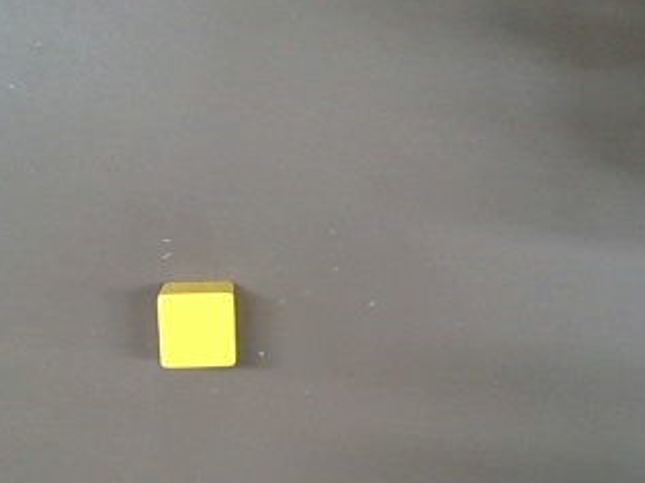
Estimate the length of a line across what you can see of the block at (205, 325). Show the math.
Physical size ~ 5.3 cm
Endpoints: (156, 325), (238, 325)
Size in pixels = 238 - 156 = 82 px
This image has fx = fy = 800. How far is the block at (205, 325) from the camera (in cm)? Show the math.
Depth = focal length * physical size / size in pixels = 800 * 5.3 / 82 = 51.7 cm
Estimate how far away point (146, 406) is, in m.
0.578
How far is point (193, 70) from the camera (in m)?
0.539
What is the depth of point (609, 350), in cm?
56.2
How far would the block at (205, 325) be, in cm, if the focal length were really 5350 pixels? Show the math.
Depth = focal length * physical size / size in pixels = 5350 * 5.3 / 82 = 345.8 cm
